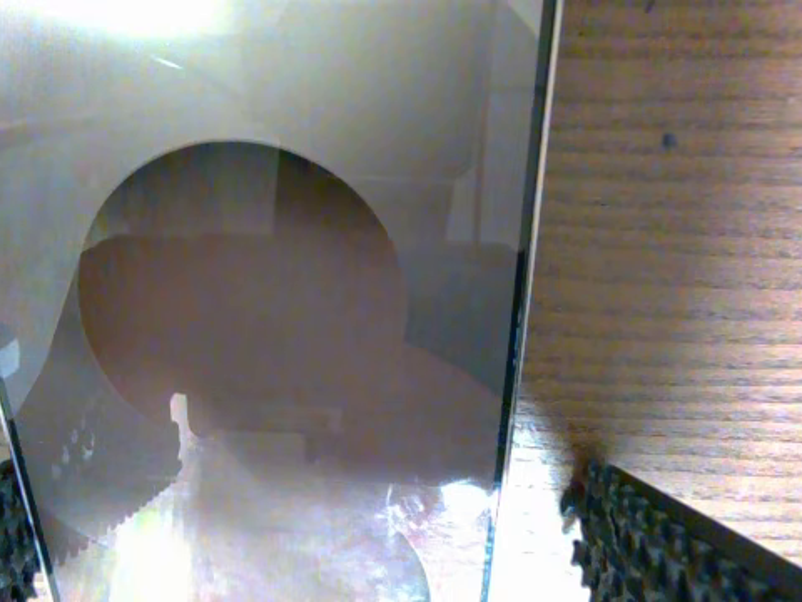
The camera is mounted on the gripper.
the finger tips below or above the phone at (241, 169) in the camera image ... below
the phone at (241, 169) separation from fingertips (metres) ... 0.058
